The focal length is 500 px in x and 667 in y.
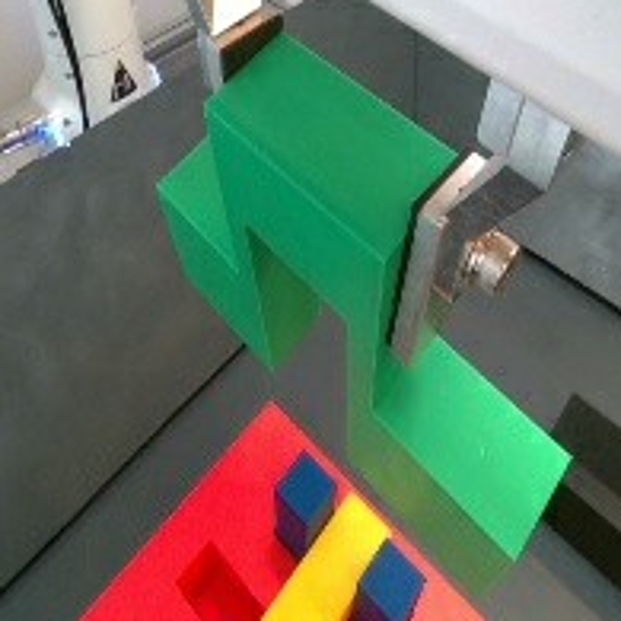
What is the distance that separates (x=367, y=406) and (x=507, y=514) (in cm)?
4.9

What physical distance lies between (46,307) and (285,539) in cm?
24.7

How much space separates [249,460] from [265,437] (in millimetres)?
20

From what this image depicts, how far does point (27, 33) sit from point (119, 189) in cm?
51.4

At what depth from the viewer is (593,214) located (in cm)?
58.1

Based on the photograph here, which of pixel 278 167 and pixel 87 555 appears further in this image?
pixel 87 555

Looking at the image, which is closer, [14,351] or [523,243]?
[14,351]

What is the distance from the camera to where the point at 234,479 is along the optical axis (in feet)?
1.265

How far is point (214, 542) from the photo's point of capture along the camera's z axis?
14.09 inches

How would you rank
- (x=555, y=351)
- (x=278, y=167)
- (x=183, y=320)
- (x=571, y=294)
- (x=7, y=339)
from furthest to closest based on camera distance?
(x=571, y=294), (x=555, y=351), (x=183, y=320), (x=7, y=339), (x=278, y=167)

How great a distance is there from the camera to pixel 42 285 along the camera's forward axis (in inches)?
16.17

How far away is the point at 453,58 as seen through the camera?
2.195 feet

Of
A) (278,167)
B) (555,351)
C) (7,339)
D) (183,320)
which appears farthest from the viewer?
(555,351)

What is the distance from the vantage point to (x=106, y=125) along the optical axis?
44.7 cm

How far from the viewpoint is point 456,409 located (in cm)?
16.4

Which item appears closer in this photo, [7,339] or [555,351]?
[7,339]

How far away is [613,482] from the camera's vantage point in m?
0.442

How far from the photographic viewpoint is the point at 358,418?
17.7 centimetres

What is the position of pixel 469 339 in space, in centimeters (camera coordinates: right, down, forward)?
(17.1, 2.4, 54.1)

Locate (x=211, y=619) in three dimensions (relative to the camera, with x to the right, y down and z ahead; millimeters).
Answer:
(-76, 178, 371)

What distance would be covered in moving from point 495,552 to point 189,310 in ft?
1.258

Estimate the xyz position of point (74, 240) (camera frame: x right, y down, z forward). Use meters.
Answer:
(-0.204, -0.046, 0.427)

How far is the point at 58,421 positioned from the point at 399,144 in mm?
380
